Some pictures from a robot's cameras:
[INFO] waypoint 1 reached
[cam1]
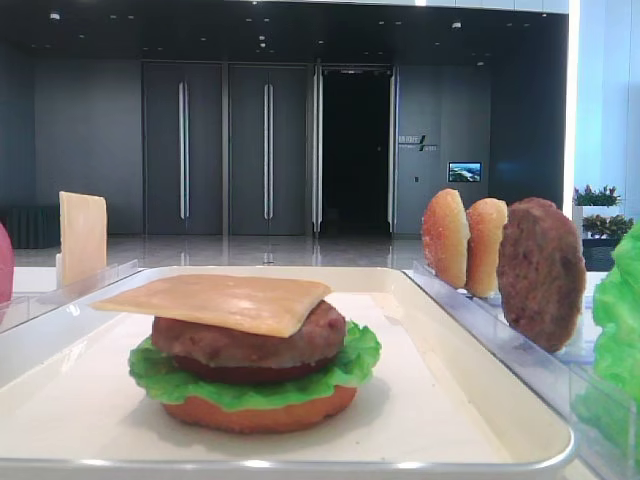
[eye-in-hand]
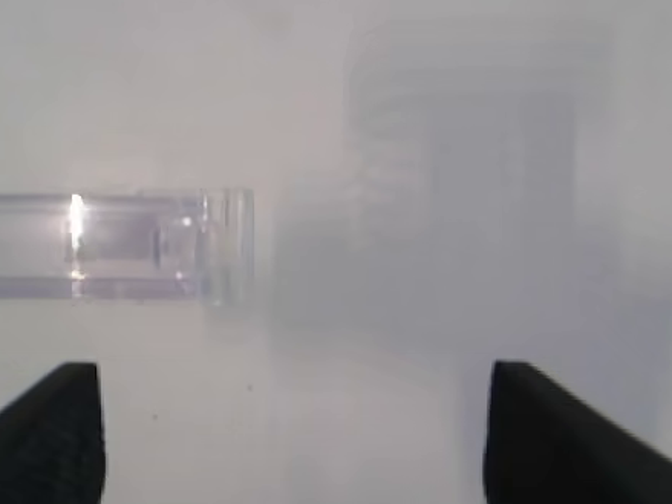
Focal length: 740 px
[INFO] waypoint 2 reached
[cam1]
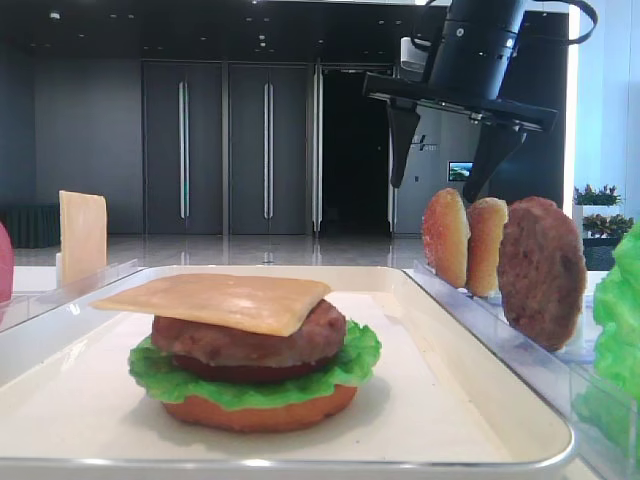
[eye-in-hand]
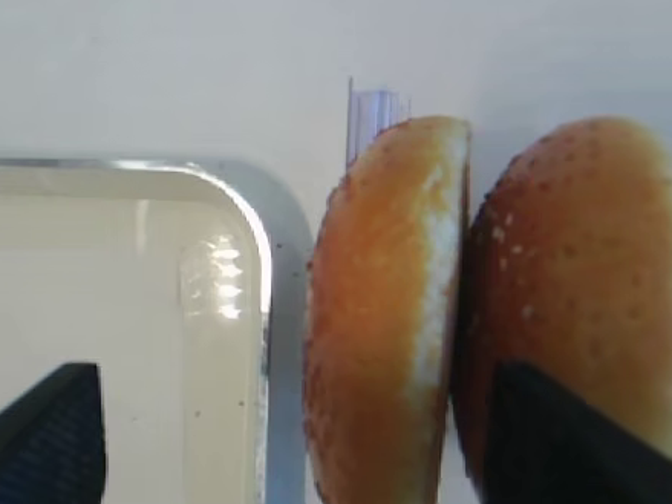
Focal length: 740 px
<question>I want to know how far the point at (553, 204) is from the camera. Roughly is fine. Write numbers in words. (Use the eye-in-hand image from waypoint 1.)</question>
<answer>Twenty-six centimetres.</answer>
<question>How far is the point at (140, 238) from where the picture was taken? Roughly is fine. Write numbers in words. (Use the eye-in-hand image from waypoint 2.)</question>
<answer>Twenty-three centimetres.</answer>
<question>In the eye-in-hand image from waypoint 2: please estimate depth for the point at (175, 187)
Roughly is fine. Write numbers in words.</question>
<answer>Twenty-two centimetres.</answer>
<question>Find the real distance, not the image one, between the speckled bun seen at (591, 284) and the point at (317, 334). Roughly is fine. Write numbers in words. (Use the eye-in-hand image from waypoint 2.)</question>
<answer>Five centimetres.</answer>
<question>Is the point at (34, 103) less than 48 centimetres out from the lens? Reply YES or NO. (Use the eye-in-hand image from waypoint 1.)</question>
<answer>YES.</answer>
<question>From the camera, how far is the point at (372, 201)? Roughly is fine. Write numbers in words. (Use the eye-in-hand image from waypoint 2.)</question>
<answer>Thirteen centimetres.</answer>
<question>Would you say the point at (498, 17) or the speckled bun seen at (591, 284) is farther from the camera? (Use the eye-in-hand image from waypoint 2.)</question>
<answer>The point at (498, 17).</answer>
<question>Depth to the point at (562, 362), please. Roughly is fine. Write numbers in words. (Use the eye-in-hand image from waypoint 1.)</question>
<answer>Twenty-seven centimetres.</answer>
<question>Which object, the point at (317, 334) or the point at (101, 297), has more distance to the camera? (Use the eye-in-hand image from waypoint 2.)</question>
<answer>The point at (101, 297).</answer>
